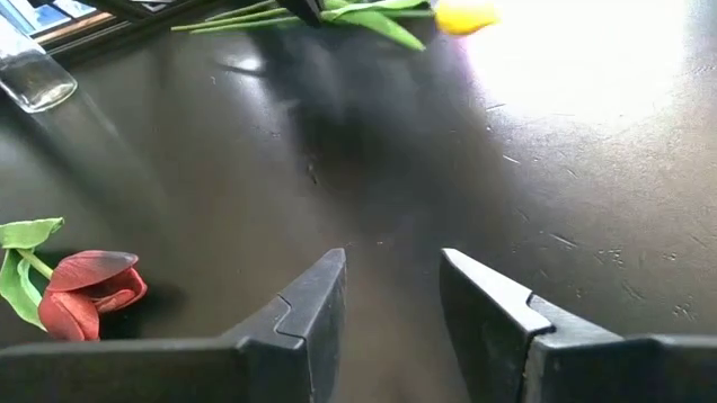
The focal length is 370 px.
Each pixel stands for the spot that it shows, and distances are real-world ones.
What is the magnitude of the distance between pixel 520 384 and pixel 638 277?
128 millimetres

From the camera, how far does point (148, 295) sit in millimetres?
206

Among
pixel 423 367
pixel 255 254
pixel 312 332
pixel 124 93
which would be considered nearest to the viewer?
pixel 312 332

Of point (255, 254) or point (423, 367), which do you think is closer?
point (423, 367)

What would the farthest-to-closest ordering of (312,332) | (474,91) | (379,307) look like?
(474,91) → (379,307) → (312,332)

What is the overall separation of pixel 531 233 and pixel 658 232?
0.180 ft

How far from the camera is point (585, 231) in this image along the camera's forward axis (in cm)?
17.2

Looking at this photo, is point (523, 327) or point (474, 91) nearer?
point (523, 327)

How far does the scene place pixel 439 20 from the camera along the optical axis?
0.335 meters

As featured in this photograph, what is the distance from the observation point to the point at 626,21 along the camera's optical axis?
0.895ft

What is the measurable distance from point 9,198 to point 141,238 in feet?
0.522

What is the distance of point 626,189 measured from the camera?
0.181 metres

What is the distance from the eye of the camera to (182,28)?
463 mm

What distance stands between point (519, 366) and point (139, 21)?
0.568 metres

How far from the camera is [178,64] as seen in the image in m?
0.399

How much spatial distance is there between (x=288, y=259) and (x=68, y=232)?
17.4 centimetres

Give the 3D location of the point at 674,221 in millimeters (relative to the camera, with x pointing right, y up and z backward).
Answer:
(147, -9, -165)

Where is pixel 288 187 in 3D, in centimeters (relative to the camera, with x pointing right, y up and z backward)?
(-4.5, 0.9, -23.7)

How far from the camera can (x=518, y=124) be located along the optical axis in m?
0.228

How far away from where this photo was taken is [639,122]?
0.207m

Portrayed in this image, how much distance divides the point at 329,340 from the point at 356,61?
288 millimetres

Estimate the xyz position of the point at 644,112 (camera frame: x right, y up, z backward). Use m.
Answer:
(0.169, 0.053, -0.211)

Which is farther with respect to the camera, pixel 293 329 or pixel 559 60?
pixel 559 60
